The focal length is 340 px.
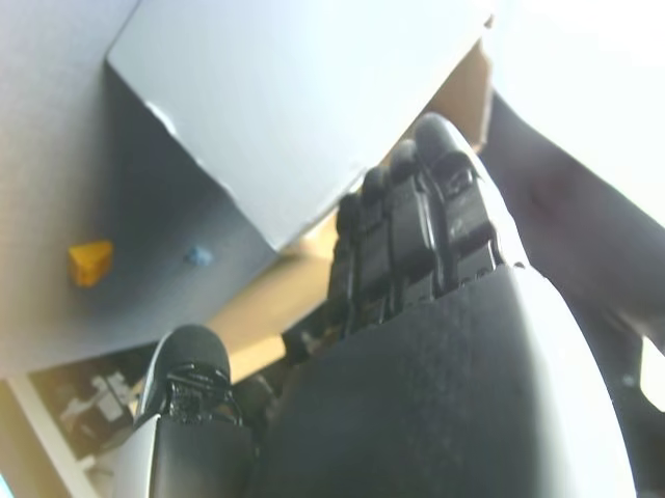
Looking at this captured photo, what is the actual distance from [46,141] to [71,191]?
4.7 centimetres

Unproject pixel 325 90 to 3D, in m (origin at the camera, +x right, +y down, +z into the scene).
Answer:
(-0.013, -0.079, 0.154)

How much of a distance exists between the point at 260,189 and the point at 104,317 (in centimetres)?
34.6

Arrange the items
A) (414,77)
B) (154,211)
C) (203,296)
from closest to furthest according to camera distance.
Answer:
1. (414,77)
2. (154,211)
3. (203,296)

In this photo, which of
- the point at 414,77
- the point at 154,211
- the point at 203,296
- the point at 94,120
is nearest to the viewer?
the point at 414,77

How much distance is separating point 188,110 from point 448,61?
131 mm

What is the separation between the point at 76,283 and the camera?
1.055 feet

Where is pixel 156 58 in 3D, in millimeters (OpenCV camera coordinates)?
(-110, -114, 186)

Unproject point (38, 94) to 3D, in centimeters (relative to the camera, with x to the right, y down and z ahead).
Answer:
(-18.2, -9.8, 19.1)

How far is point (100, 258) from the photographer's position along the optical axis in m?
0.301

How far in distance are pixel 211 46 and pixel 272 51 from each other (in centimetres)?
3.8

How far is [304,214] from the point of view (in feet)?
0.515

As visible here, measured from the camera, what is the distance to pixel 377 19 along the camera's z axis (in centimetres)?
14.8

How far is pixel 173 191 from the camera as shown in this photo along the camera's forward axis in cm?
32.3

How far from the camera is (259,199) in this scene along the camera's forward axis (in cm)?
16.4

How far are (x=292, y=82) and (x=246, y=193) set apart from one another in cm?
5.6

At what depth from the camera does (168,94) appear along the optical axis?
0.599 ft

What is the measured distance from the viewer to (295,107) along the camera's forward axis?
159 mm

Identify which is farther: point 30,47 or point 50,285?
point 50,285

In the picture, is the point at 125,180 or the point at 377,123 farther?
the point at 125,180

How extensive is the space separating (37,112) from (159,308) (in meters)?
0.313

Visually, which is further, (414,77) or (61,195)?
(61,195)

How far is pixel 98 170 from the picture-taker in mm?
253
